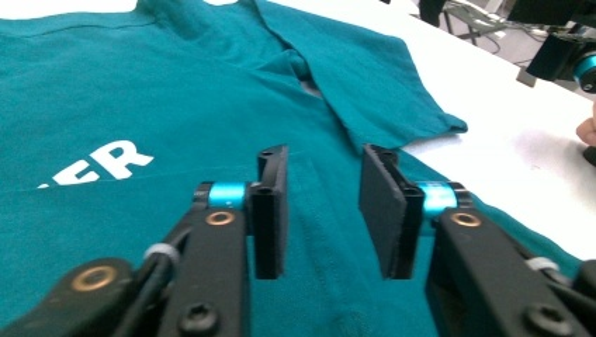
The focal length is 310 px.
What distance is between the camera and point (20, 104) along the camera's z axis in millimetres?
168

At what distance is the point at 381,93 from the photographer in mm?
248

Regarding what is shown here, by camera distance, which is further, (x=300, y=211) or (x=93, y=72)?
(x=93, y=72)

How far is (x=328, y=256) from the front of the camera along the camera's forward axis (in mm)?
145

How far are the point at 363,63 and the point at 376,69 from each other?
0.48 inches

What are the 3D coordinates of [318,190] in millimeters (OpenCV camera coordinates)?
(11, 12, 169)

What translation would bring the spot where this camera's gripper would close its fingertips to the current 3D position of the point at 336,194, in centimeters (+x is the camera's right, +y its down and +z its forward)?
(1.2, 0.7, 5.8)

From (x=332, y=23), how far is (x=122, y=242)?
0.256 m

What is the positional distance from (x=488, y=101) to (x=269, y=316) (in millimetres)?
272

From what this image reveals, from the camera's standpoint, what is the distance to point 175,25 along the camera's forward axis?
24.2cm

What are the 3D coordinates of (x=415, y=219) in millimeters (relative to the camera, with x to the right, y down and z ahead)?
(31, 13, 80)

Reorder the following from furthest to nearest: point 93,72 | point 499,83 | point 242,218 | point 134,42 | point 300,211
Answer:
1. point 499,83
2. point 134,42
3. point 93,72
4. point 300,211
5. point 242,218

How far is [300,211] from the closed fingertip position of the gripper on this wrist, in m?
0.048

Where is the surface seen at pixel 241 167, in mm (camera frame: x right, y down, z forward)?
(-32, 0, 170)

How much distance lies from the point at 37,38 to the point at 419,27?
1.214 ft

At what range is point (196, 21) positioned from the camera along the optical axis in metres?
0.241

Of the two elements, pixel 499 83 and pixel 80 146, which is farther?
pixel 499 83

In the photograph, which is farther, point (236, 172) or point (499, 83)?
point (499, 83)

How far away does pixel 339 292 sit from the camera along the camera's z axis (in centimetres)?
13.5

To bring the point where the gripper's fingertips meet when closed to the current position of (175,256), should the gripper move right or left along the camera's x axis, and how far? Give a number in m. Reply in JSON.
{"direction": "left", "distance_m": 0.037}

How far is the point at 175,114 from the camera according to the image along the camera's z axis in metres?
0.187

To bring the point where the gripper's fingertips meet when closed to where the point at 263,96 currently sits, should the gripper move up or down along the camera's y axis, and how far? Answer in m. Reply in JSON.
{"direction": "up", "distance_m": 0.057}

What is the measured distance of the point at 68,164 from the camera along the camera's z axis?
152 mm

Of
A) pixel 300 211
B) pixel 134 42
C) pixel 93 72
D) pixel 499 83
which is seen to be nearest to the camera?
pixel 300 211

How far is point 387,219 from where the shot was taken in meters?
0.089

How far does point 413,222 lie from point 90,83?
0.675 ft

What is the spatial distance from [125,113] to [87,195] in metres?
0.059
